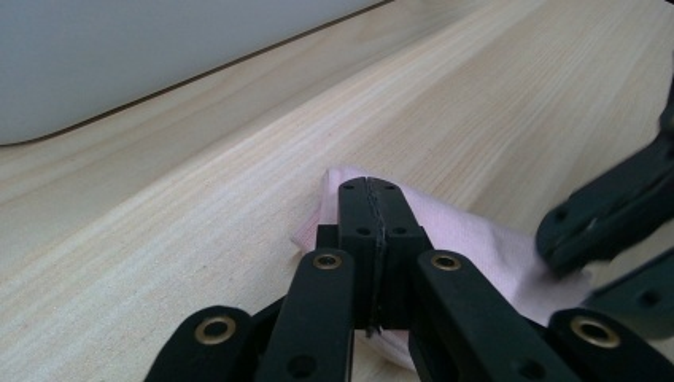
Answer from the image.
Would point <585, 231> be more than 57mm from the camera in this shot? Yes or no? Yes
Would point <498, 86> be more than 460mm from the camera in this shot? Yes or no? No
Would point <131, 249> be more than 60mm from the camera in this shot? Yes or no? Yes
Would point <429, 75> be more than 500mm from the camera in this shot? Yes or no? No
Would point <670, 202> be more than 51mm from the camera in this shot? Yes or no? Yes
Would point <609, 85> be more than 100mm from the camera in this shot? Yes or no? Yes
